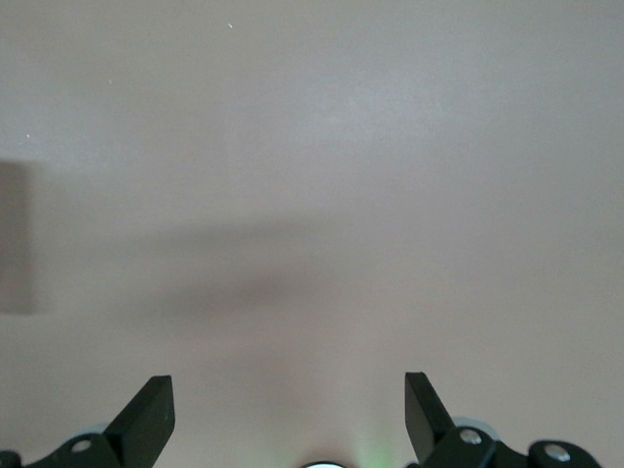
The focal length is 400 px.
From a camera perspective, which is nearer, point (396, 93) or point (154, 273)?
point (396, 93)

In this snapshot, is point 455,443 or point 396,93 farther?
point 396,93

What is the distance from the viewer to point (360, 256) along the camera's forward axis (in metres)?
0.630

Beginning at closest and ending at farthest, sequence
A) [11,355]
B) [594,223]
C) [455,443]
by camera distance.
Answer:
[455,443]
[594,223]
[11,355]

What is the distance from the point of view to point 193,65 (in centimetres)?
58.4

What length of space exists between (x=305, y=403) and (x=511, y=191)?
48.8 cm

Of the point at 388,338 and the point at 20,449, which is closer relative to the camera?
the point at 388,338

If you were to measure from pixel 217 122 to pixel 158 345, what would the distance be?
38.4 centimetres

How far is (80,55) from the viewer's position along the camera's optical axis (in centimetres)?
58.6

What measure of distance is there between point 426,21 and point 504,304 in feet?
1.490

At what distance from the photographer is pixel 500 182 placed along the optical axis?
0.603 meters

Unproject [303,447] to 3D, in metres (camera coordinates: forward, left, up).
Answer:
(0.697, 0.015, -0.382)

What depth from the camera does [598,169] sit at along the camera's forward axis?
23.39 inches

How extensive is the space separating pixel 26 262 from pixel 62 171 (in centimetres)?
16.8

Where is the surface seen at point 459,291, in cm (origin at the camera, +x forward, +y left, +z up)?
(63.6, -24.0, -9.4)

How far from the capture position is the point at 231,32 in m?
0.575

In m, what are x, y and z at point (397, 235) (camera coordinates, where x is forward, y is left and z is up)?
(0.622, -0.135, -0.003)

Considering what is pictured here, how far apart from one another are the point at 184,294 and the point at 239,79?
0.351m

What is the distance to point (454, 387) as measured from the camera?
0.667 meters

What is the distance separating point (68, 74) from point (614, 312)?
93.9 cm

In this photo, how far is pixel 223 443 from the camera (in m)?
0.700

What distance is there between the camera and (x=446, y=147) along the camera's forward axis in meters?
0.595

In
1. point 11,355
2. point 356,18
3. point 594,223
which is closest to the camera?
point 356,18
